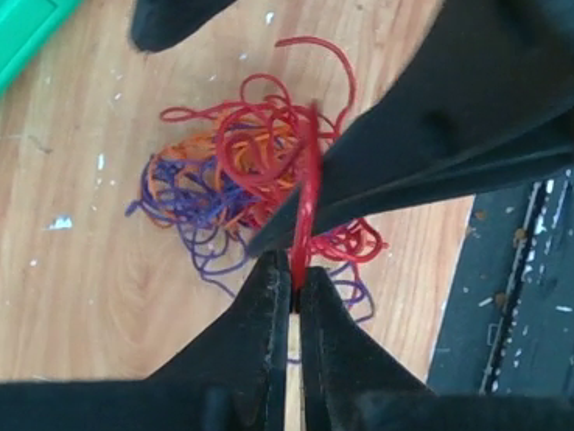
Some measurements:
From this vantage point, how far off is the spot at pixel (19,10)? Roughly is fine.
The depth is 33 centimeters.
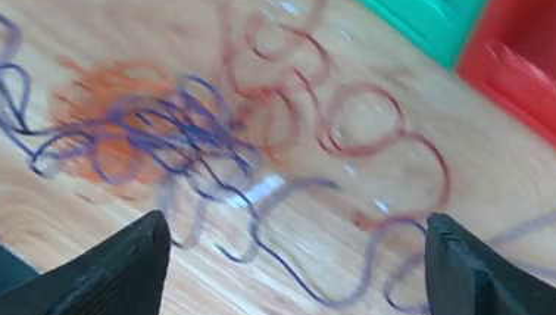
From this vantage point, how far off is the spot at pixel (72,121)? Roughly is fine.
The depth is 41 centimeters.
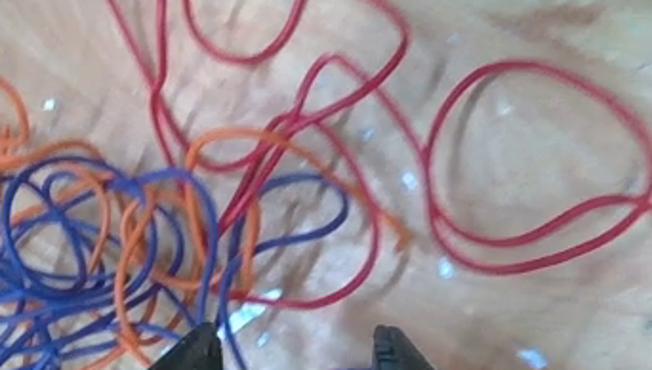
From this vantage point, how far off is the spot at pixel (103,52)? Roughly is fine.
The depth is 21 centimeters.
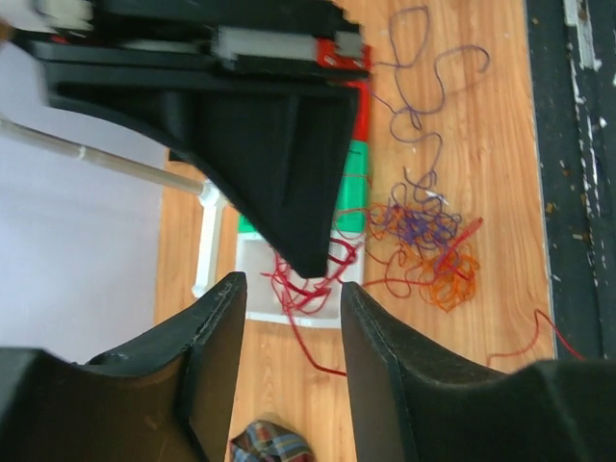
From this vantage point, how far off is the spot at pixel (488,24)? Roughly is fine.
The depth is 51 centimeters.
